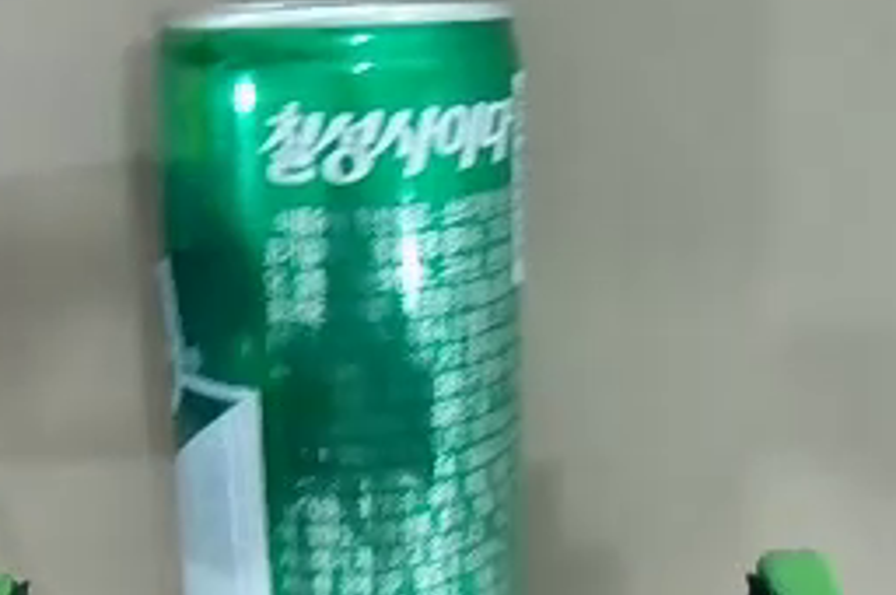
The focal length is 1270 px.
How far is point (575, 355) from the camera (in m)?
0.208
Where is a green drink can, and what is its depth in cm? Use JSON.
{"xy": [344, 274], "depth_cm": 16.0}
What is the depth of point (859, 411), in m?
0.204
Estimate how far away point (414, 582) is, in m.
0.169
